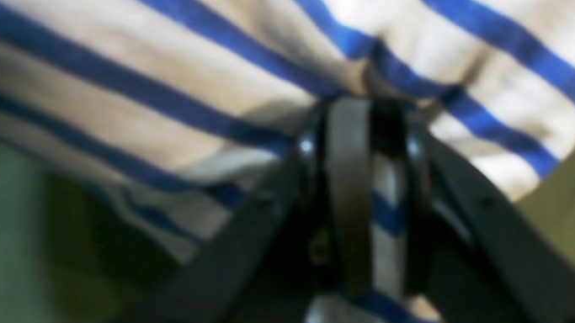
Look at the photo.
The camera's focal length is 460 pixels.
Tell me the distance from the viewpoint to the surface at (95, 267). Give it in centimeters. 15.8
Distance from camera: which is greater, the surface at (68, 203) or the surface at (488, 79)? surface at (68, 203)
Measure how far the surface at (95, 267) and the surface at (552, 217) are from each other. Give it in centimeters. 14.3
